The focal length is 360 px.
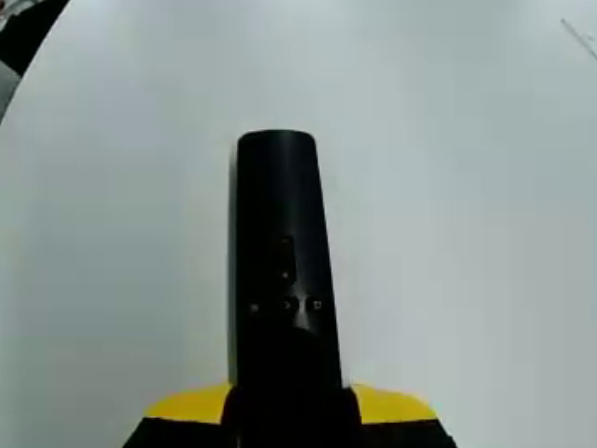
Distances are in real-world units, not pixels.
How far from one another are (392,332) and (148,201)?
0.423ft

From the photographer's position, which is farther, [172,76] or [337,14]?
[337,14]

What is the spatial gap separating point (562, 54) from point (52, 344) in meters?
0.448

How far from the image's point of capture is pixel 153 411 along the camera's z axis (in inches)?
3.26

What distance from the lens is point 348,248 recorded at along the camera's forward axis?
15.3 centimetres

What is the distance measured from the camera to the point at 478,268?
148 millimetres

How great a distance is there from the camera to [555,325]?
13.4 cm

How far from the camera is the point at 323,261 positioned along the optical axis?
0.448 ft

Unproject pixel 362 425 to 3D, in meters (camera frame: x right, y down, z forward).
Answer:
(0.017, 0.053, 0.082)

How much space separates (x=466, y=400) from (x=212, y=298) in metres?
0.115

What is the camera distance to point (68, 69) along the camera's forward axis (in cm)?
22.3

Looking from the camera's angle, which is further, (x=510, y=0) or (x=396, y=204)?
(x=510, y=0)

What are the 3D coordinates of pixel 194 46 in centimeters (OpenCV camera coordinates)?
(-7.4, -12.8, 22.4)

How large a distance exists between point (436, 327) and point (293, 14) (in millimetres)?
242

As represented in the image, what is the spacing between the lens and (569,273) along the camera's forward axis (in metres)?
0.145

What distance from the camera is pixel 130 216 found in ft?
0.527

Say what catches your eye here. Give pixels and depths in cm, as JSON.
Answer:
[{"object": "white table", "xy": [513, 196], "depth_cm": 16.7}, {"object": "remote", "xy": [283, 312], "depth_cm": 12.3}]

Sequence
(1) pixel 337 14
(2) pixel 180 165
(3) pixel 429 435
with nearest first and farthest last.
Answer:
1. (3) pixel 429 435
2. (2) pixel 180 165
3. (1) pixel 337 14
